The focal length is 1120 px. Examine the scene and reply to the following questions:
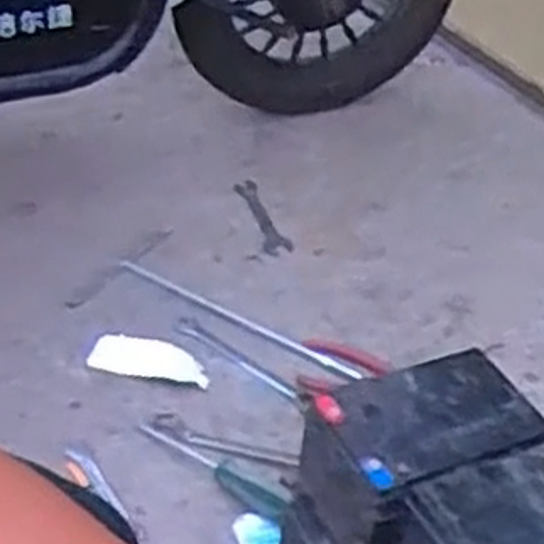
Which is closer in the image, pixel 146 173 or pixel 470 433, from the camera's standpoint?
pixel 470 433

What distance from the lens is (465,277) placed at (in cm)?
124.8

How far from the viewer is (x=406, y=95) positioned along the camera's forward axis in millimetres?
1498

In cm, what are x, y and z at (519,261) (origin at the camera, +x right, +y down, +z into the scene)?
(28.2, -1.3, 127.7)

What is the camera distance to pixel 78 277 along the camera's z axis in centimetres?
118.8

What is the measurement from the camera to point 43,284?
1184mm

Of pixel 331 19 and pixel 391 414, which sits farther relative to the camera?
pixel 331 19

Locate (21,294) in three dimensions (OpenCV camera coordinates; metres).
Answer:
(-0.263, 0.024, 1.172)

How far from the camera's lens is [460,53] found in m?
1.60

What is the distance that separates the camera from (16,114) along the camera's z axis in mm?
1362

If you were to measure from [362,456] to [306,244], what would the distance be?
0.53 metres

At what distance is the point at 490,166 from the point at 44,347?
61.8cm

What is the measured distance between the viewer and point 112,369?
108.5 centimetres

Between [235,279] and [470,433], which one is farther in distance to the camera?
[235,279]

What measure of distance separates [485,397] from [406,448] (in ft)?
0.28

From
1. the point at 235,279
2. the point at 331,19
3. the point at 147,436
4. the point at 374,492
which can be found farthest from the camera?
the point at 331,19

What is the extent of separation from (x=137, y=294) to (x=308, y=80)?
1.640 feet

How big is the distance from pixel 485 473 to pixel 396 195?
61.2cm

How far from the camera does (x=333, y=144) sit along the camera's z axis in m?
1.41

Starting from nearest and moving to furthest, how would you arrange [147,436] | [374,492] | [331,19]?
1. [374,492]
2. [147,436]
3. [331,19]

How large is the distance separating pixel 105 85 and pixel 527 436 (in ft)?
2.67

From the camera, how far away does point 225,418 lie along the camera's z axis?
107.0 centimetres

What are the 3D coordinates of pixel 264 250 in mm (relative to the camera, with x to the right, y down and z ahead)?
(-9, -24, 1270)
